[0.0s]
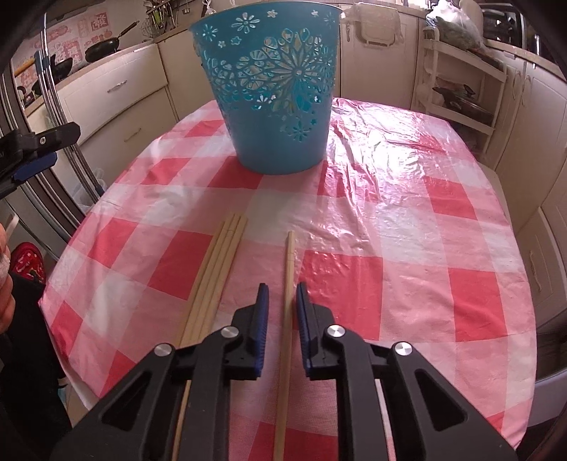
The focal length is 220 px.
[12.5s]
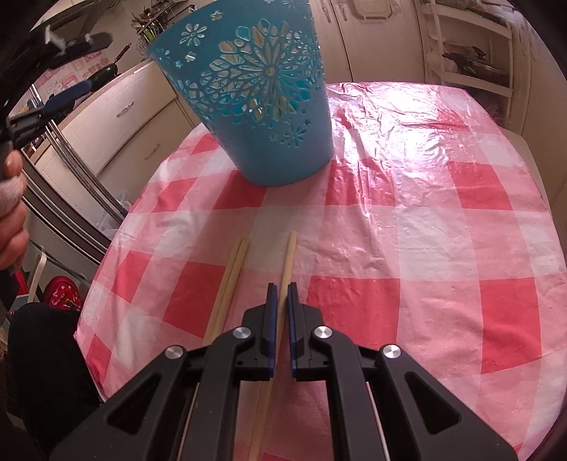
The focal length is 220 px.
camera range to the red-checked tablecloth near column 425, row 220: 126 mm
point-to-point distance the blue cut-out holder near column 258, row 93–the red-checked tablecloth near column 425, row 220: 139 mm
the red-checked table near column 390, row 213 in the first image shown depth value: 164 mm
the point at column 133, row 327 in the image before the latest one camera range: 120 mm
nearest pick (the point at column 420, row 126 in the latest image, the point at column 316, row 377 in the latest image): The point at column 316, row 377 in the latest image
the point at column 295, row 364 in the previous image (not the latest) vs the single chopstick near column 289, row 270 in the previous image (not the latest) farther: The single chopstick near column 289, row 270 in the previous image (not the latest)
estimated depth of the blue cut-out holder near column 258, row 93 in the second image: 117 mm
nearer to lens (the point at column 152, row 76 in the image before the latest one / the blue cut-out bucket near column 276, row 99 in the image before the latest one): The blue cut-out bucket near column 276, row 99 in the image before the latest one
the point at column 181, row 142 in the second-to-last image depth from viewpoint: 285 mm
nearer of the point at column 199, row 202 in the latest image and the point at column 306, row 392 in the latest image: The point at column 306, row 392 in the latest image
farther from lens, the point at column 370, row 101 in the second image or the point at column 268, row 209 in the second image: The point at column 370, row 101 in the second image
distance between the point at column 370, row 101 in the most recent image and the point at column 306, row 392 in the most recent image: 323 mm
